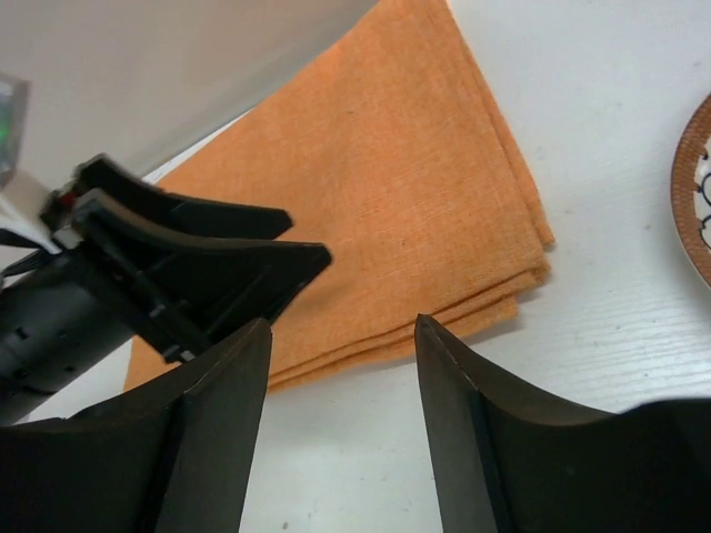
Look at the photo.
need to line the fingers up with the cloth located at (390, 189), which way, left or right?
The cloth located at (390, 189) lies to the gripper's right.
Would the hand remain short of the cloth located at (390, 189) following a 6 inches forward move along its axis?
Yes
